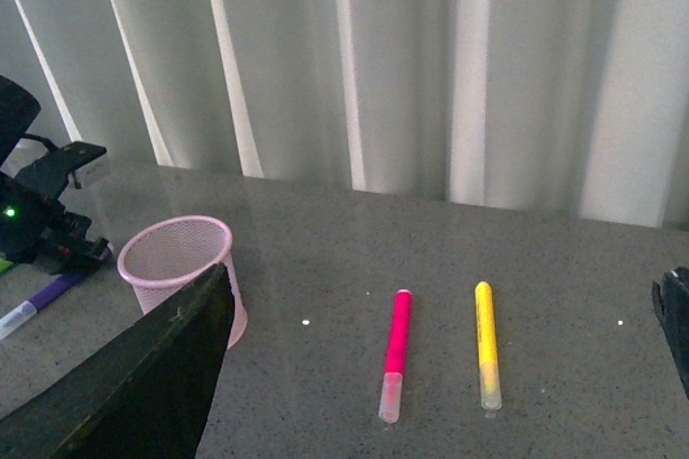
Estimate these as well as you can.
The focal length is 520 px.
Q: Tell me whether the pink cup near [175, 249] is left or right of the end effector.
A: left
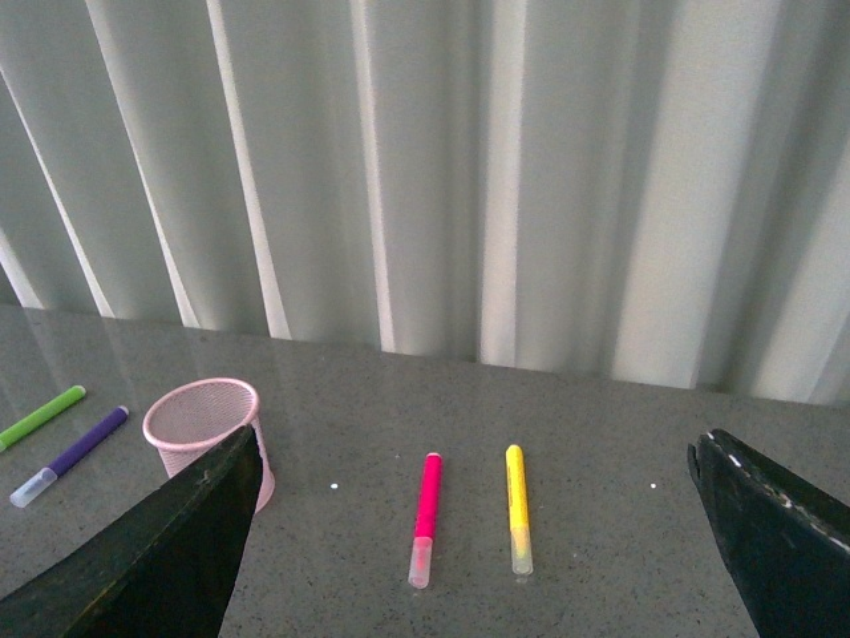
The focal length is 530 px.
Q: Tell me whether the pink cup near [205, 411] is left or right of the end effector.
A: left
